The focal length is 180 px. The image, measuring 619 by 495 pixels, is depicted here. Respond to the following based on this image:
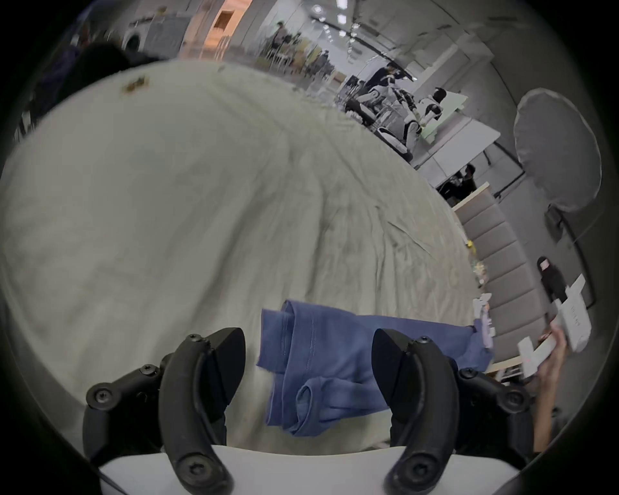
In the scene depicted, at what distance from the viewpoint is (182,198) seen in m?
0.151

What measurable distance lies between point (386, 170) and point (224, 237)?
1.813 ft

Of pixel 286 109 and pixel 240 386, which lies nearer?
pixel 240 386

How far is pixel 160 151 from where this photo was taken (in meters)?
0.157

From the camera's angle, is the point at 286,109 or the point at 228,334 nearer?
the point at 228,334

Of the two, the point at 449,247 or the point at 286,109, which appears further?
the point at 449,247

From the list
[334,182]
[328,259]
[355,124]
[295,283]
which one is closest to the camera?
[295,283]

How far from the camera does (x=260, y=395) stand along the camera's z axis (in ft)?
0.350

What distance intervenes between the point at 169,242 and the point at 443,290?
1.731 feet

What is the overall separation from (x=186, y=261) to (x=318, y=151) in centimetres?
32.0

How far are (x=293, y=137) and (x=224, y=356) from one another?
1.216ft

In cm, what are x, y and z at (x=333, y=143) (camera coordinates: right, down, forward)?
(6.0, -26.7, 41.5)

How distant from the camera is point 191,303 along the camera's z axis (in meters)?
0.116

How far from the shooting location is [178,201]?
147mm

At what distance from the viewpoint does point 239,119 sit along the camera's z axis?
27.1 centimetres

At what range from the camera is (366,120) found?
3.093 m

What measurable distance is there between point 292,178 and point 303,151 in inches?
3.87

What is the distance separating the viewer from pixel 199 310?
0.385ft

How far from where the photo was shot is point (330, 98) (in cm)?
348.8

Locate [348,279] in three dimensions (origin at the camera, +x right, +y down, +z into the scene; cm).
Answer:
(4.5, 3.7, 21.1)

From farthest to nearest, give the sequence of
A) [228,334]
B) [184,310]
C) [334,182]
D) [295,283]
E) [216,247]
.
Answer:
[334,182] → [295,283] → [216,247] → [184,310] → [228,334]

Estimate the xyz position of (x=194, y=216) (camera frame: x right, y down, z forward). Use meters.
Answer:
(-0.109, -0.030, 0.150)

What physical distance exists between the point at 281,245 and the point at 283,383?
12.8cm
